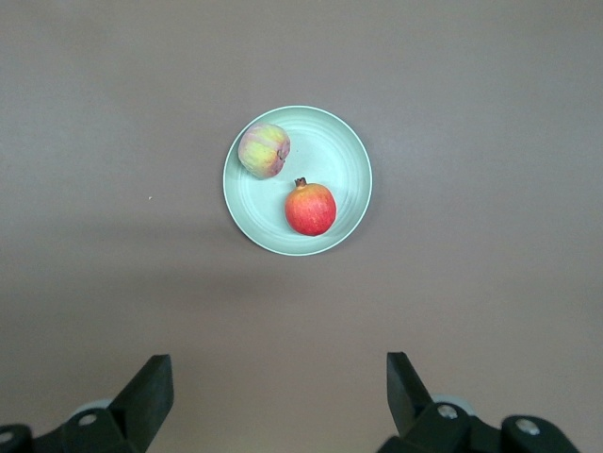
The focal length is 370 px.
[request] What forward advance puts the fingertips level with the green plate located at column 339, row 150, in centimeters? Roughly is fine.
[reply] 41 cm in the pointing direction.
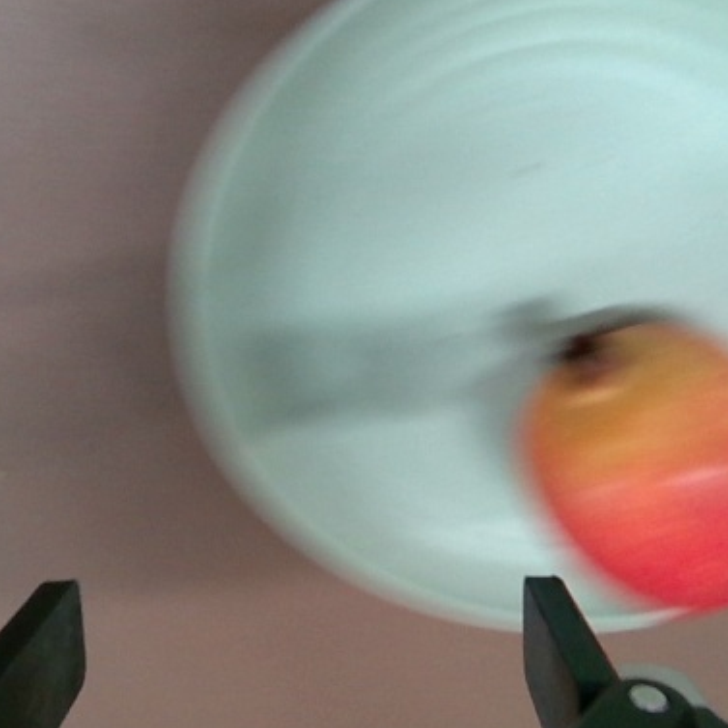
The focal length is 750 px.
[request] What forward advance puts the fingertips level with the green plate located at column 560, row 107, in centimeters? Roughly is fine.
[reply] 5 cm in the pointing direction.
